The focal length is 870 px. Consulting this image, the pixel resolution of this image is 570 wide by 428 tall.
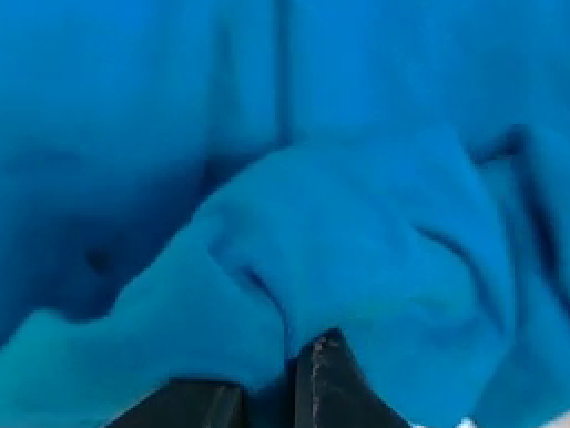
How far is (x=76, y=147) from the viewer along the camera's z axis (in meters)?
0.22

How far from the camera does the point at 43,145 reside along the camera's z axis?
0.22 m

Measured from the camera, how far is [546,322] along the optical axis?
0.19 meters

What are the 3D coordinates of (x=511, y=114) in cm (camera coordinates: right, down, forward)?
(6.6, -2.9, 25.2)

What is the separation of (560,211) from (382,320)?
0.190ft

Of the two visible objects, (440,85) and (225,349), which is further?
(440,85)

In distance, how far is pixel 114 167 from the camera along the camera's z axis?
0.738 ft

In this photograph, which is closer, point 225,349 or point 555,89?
point 225,349

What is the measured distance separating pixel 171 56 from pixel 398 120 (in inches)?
2.51

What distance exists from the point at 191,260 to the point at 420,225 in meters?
0.05

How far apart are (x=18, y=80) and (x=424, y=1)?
11.0 cm

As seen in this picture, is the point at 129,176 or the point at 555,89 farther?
the point at 555,89

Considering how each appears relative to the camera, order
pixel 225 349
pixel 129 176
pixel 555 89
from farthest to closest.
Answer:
1. pixel 555 89
2. pixel 129 176
3. pixel 225 349

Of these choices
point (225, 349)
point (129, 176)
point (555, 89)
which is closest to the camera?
point (225, 349)

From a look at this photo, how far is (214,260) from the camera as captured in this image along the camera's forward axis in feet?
0.45

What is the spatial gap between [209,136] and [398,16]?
62 millimetres

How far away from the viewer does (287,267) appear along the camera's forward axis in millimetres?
143

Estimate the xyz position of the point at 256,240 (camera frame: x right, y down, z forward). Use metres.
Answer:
(-0.005, 0.005, 0.146)

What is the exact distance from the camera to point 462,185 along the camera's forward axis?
0.18m

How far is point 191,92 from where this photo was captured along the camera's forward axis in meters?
0.23

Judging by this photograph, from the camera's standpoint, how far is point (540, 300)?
18.9 centimetres

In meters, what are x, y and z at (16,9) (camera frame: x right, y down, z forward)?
(-0.066, -0.050, 0.216)

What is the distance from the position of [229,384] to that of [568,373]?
0.11 meters
